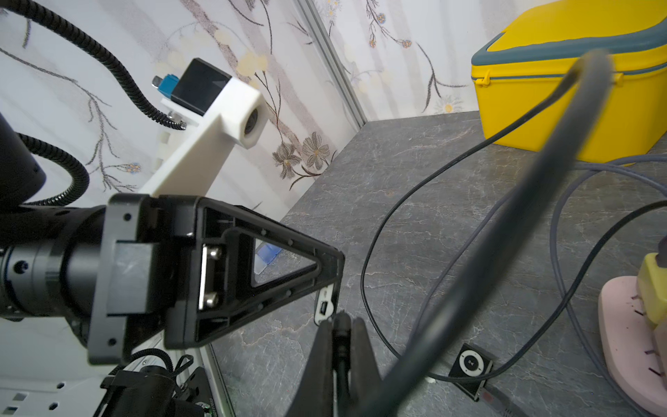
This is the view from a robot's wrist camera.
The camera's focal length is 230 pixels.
- nearer of the surface at 451,142 and the surface at 194,153: The surface at 194,153.
- direct distance the surface at 614,338–the surface at 451,142: 39.4 cm.
- the surface at 537,97 depth: 33.0 cm.
